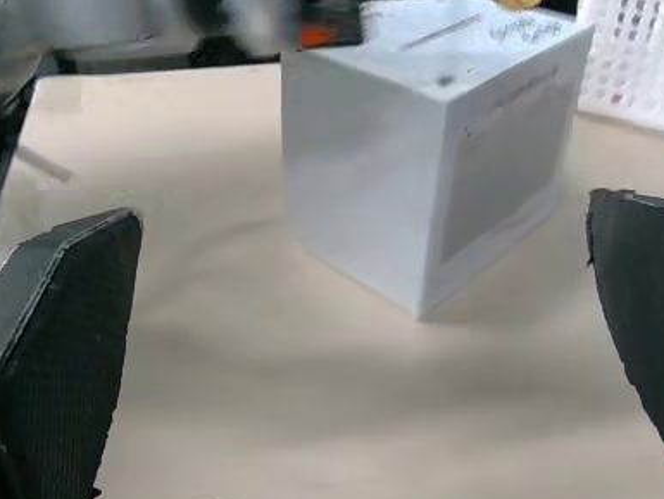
Q: Checking: how far is the white box at pixel (442,156) from my camera right now (cm)?
A: 33.3cm
Q: Do you think the point at (635,19) or the point at (507,42) is closer to the camera?
A: the point at (507,42)
Q: What's the z-distance of the point at (394,277) from the camera (cm)?
A: 39.2cm
Q: Depth to the point at (402,209), please. In cm, please.
A: 36.5cm
